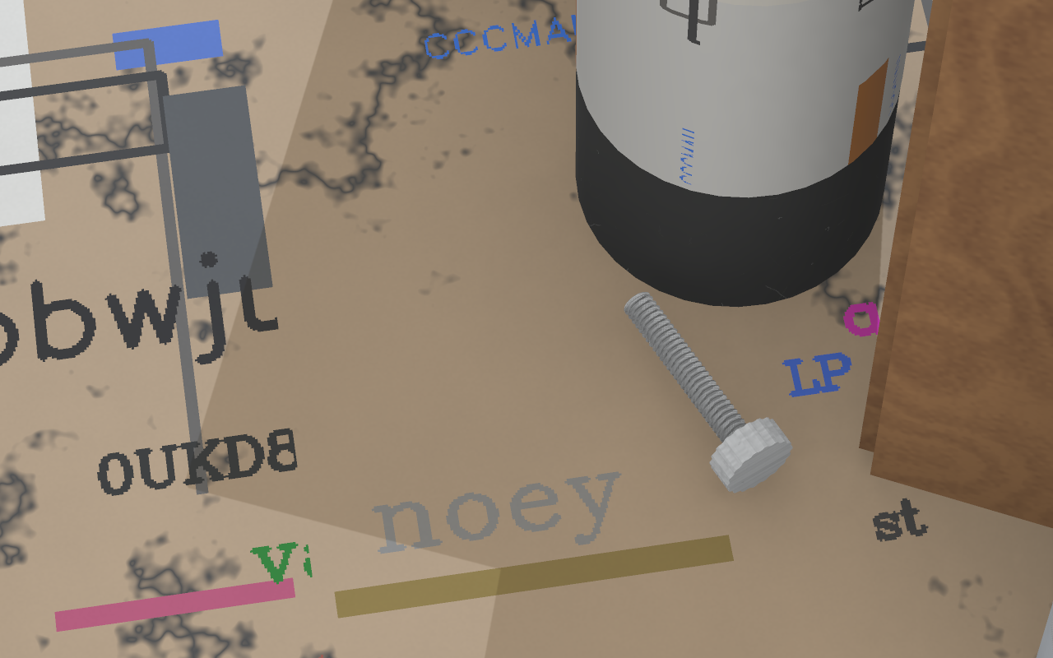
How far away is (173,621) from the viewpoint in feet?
2.016

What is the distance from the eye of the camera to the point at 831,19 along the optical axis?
566 millimetres

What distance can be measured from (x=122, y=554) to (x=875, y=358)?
142mm

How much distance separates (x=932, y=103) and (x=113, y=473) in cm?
18.4

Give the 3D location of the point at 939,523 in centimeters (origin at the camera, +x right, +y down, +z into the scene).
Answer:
(7.6, 3.6, 62.3)

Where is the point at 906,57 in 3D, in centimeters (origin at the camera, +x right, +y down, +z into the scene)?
(7.5, -5.4, 67.3)

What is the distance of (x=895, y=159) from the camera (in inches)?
26.03

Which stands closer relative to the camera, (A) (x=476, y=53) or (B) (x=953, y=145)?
(B) (x=953, y=145)

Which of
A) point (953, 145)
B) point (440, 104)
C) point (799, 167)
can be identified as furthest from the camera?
point (440, 104)

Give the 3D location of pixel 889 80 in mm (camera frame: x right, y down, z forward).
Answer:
(64, -44, 603)

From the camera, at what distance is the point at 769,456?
0.619m

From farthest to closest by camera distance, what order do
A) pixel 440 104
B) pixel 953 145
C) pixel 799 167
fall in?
pixel 440 104
pixel 799 167
pixel 953 145

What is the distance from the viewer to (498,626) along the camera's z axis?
613 mm

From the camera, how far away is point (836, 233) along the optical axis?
63.4 centimetres

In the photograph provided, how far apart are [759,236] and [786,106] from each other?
0.143 ft

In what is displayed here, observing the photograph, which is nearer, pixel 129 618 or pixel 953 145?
pixel 953 145

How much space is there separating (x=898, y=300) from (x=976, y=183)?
5.1 centimetres

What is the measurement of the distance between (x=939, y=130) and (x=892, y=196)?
133 millimetres

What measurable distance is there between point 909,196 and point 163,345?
161 millimetres

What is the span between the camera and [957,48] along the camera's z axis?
1.653 ft

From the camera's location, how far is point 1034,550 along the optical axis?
2.033ft

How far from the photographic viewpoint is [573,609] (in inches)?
24.21
